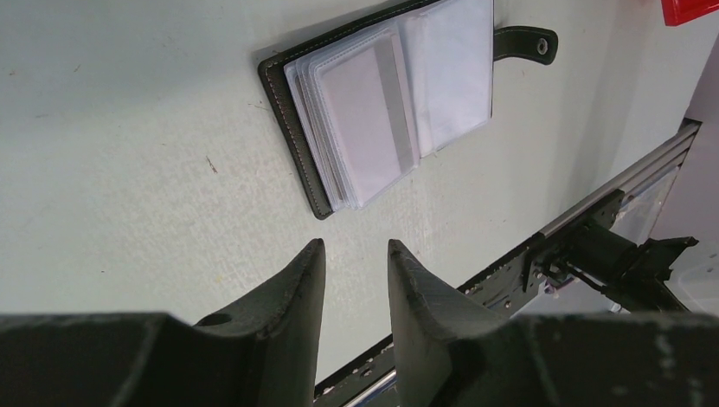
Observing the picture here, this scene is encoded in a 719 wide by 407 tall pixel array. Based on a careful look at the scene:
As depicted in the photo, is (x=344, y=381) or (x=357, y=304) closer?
(x=357, y=304)

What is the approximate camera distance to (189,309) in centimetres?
22.5

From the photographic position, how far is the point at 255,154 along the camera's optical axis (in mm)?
202

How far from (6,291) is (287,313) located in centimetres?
17.0

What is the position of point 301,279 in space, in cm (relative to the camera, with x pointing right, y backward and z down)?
(-1.6, -10.0, 2.0)

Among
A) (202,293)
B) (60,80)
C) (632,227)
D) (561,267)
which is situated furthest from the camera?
(632,227)

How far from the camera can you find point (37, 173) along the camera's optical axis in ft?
0.50

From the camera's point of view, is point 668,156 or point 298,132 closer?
point 298,132

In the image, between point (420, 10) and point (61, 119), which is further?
point (420, 10)

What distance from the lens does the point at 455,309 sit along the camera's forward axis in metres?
0.08

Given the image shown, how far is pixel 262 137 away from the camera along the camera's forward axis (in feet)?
0.66

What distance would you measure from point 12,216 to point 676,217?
2.929ft

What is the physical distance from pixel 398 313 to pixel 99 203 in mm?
150

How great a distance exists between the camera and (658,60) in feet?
1.36

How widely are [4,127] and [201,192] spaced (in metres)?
0.08

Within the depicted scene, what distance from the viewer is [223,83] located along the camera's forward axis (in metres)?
0.18

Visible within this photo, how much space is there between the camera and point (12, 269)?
0.536ft

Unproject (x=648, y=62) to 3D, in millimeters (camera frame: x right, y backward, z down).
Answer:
(317, -404, -154)

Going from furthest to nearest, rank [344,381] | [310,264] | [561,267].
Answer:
1. [561,267]
2. [344,381]
3. [310,264]

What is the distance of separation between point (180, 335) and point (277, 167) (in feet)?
0.60

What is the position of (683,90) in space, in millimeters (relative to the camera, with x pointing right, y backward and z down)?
(435, -495, -152)

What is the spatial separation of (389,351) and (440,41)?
293mm

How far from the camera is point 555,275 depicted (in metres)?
0.48
